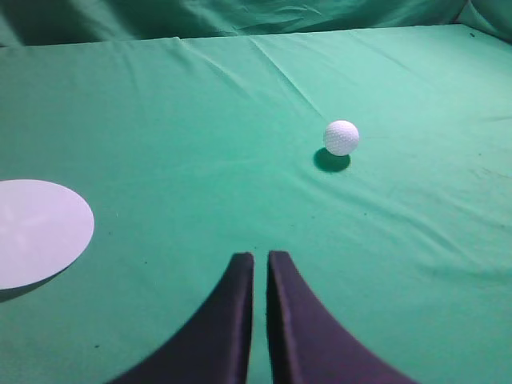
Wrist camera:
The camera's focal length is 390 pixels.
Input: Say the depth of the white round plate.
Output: Roughly 323 millimeters
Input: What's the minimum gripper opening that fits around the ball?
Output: Roughly 39 millimeters
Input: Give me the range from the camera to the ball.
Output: Roughly 428 millimeters
